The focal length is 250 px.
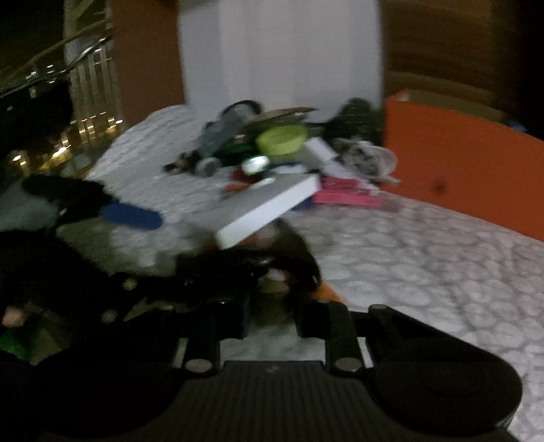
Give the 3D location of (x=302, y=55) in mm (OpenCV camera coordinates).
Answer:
(49, -338, 392)

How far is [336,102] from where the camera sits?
1.370 ft

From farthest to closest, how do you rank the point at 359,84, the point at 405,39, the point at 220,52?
the point at 220,52 → the point at 359,84 → the point at 405,39

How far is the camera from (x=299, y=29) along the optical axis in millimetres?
360

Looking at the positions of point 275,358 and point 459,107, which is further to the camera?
point 459,107

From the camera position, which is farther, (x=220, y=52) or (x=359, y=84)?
(x=220, y=52)

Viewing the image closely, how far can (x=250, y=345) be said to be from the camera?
0.133 m

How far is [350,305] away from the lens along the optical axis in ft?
0.489

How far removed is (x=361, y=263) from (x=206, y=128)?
263 mm

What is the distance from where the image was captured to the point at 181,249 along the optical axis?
20.6 centimetres

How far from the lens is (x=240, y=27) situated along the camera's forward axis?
1.304 ft

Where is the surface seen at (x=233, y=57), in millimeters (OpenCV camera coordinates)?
(-91, -385, 447)

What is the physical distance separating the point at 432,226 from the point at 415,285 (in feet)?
0.276

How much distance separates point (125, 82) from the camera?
394 millimetres

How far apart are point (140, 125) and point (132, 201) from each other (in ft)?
0.914

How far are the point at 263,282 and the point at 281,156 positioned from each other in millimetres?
172

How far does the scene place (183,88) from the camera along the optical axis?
20.55 inches

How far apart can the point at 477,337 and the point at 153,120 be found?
24.94 inches

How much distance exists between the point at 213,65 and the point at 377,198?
1.610ft

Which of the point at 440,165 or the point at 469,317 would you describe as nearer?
the point at 469,317

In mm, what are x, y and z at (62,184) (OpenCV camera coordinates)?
(-168, -40, 145)

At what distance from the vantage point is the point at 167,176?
1.152 ft

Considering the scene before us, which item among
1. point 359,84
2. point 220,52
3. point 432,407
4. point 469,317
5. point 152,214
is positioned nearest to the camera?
point 432,407
